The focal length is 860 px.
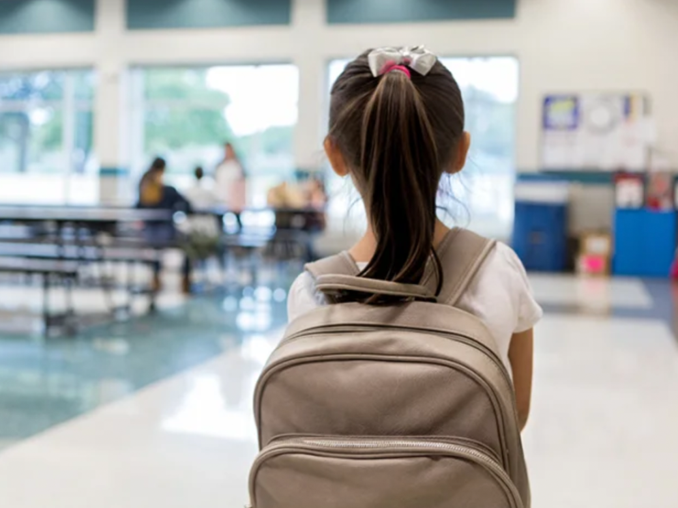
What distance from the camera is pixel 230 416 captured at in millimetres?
3080

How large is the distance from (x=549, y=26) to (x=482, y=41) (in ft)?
2.66

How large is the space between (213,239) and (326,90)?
4573 mm

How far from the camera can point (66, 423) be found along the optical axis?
2986 mm

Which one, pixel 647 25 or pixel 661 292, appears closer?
pixel 661 292

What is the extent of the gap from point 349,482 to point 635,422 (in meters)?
2.40

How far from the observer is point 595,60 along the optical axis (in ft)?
33.7

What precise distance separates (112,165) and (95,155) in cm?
39

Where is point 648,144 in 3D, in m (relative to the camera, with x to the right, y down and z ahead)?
(3.54, -1.26, 9.87)

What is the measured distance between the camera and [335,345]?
0.99 m

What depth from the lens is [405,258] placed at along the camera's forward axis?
1063 mm

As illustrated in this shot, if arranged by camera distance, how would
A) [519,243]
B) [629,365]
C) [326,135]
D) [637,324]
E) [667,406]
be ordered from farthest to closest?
[519,243]
[637,324]
[629,365]
[667,406]
[326,135]

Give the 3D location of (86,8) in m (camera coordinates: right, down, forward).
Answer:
(-3.52, -3.43, 11.99)

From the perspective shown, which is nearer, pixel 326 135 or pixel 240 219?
pixel 326 135

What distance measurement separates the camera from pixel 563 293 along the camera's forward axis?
7.38 metres

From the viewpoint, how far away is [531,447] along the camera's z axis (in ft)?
9.06

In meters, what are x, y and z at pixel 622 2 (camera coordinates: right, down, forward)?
(3.36, -2.98, 10.19)

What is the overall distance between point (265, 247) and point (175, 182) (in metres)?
3.22

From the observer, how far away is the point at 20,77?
12.6 metres

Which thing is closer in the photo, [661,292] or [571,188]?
[661,292]

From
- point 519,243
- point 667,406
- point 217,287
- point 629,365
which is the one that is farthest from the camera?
point 519,243

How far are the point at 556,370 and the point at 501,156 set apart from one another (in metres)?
7.23

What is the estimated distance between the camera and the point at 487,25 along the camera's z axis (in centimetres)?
1052
